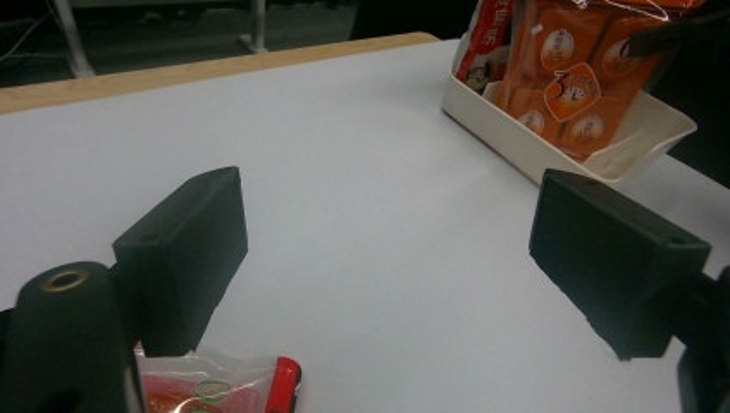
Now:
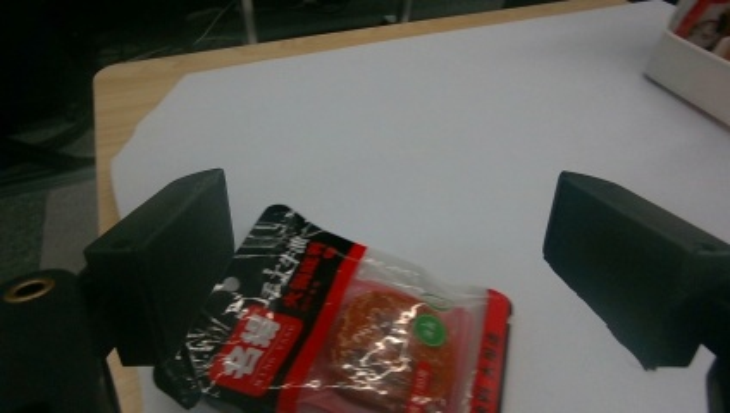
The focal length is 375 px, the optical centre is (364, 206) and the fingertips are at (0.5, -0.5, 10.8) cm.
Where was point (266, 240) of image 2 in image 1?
out of view
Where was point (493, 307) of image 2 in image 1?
[278, 378]
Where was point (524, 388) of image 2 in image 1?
out of view
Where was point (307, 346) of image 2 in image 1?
out of view
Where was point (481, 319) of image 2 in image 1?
[266, 395]
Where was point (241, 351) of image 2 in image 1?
out of view
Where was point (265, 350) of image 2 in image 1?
out of view
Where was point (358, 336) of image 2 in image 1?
out of view
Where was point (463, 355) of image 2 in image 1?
out of view
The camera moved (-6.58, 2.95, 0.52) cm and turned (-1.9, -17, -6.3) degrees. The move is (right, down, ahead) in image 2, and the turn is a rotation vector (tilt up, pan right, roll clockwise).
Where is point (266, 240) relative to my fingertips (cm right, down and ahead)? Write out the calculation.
Match in image 1: out of view, so can't triangulate
Depth ~ 21.7 cm
Right of the camera = (x - centre x) * depth / focal length = (266 - 364) * 21.7 / 375 = -5.7 cm
Down from the camera = (y - centre y) * depth / focal length = (240 - 206) * 21.7 / 375 = 2.0 cm
From the fingertips = (right, down, depth) - fingertips = (-5.7, 2.0, 21.7) - (0.5, -0.5, 10.8) = (-6.2, 2.5, 10.9) cm
Between the fingers? no
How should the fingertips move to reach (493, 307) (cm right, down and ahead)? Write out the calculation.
Match in image 1: (278, 378)
Lens distortion: small
Corrected for the turn = (278, 378) rotated by (1.9, 17, 6.3) degrees = (374, 354)
Disparity in x = 374 - 493 = -119 px
Pixels from centre = 374 - 364 = 10 px
Depth = (focal length * move right - pixels from centre * move ahead) / disparity = (375 * (-6.58) - 10 * 0.52) / (-119) = (-2467.5 - 5.2) / (-119) = -2472.7 / (-119) = 20.8 cm
Right of the camera = (x - centre x) * depth / focal length = (493 - 364) * 20.8 / 375 = 7.2 cm
Down from the camera = (y - centre y) * depth / focal length = (307 - 206) * 20.8 / 375 = 5.6 cm
From the fingertips = (right, down, depth) - fingertips = (7.2, 5.6, 20.8) - (0.5, -0.5, 10.8) = (6.7, 6.1, 10.0) cm
Between the fingers? no
